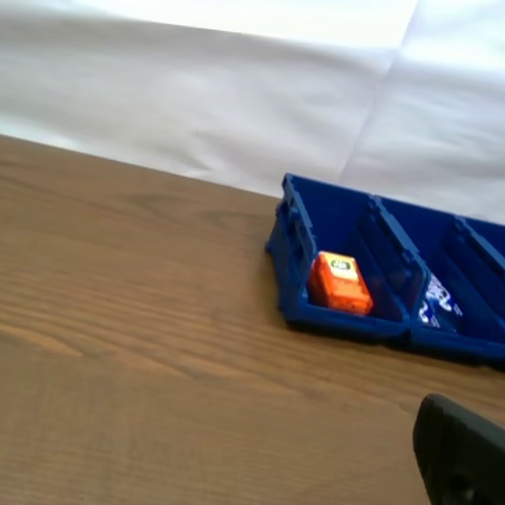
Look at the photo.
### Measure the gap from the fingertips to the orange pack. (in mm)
315 mm

